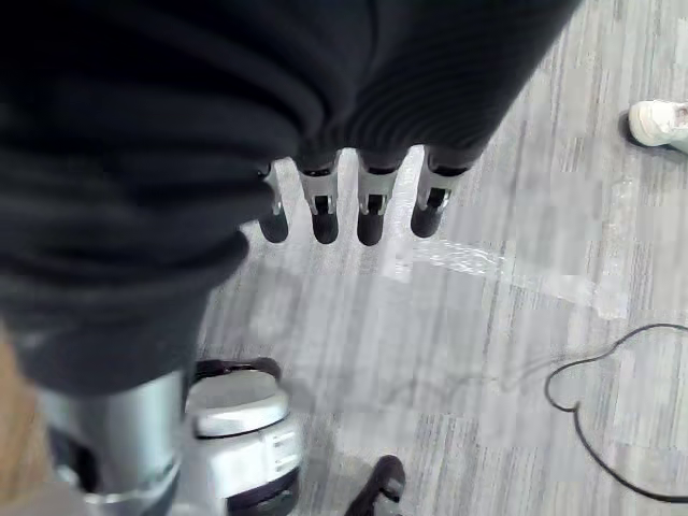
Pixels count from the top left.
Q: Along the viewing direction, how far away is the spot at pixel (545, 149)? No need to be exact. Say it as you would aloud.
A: thirty inches
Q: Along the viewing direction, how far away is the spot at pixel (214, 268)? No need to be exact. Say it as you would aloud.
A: four inches
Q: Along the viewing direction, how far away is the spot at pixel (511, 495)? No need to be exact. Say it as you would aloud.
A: twenty-seven inches
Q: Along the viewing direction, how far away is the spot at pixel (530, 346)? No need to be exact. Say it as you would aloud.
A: twenty-eight inches
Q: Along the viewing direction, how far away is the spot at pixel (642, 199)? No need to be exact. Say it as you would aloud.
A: thirty inches
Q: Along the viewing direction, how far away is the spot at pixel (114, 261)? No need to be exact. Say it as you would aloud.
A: three inches
